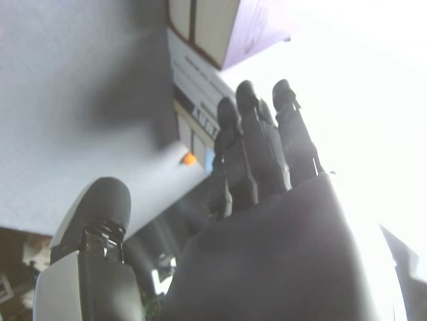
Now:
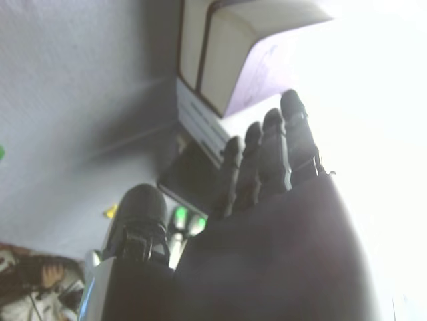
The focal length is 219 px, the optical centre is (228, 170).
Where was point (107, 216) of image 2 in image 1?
hidden
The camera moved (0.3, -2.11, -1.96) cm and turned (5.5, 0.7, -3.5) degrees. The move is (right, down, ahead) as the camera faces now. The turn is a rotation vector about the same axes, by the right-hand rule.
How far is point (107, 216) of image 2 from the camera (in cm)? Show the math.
Match in image 1: hidden, so can't triangulate
Depth by eye ≈ 44.2 cm
